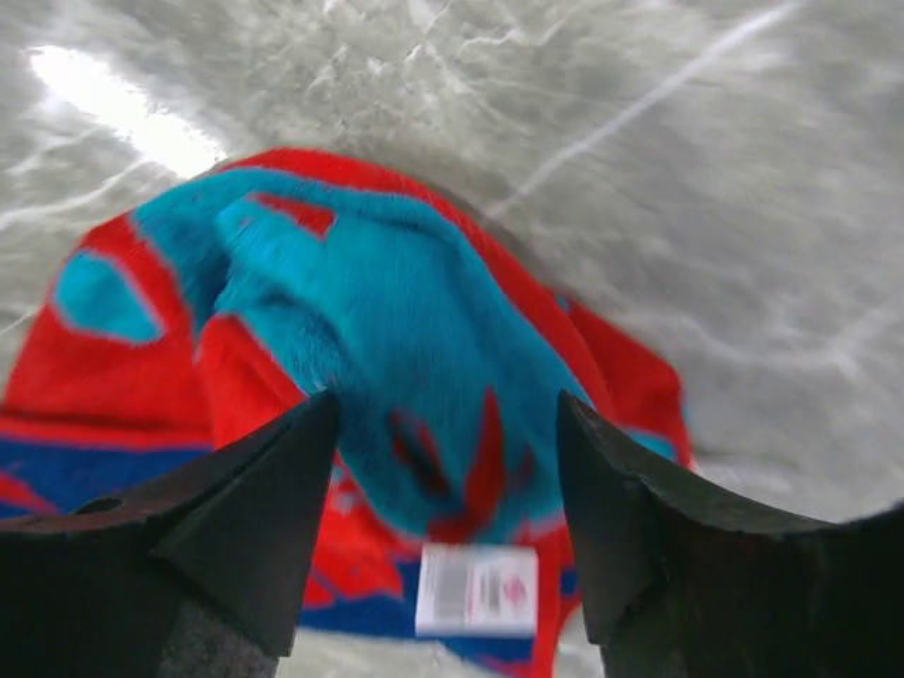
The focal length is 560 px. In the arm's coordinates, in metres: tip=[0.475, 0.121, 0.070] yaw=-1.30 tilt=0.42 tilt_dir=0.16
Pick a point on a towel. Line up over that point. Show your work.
Towel: pixel (367, 311)
Going straight down, the gripper lands at: (443, 393)
Gap right in the image ≈ -0.020 m
Gap up in the image ≈ 0.022 m
Image right, in the arm's axes = (cos(yaw), sin(yaw)) = (cos(-1.30), sin(-1.30)) = (0.267, -0.964)
Image up, in the arm's axes = (-sin(yaw), cos(yaw)) = (0.964, 0.267)
Move = gap right × image right + gap up × image up = -0.020 × (0.267, -0.964) + 0.022 × (0.964, 0.267) = (0.016, 0.025) m
Goal = tip + move = (0.475, 0.121) + (0.016, 0.025) = (0.491, 0.146) m
Distance to move = √(0.016² + 0.025²) = 0.030 m
Lined up to begin with (within 0.02 m)? 0.030 ≥ 0.02, so no
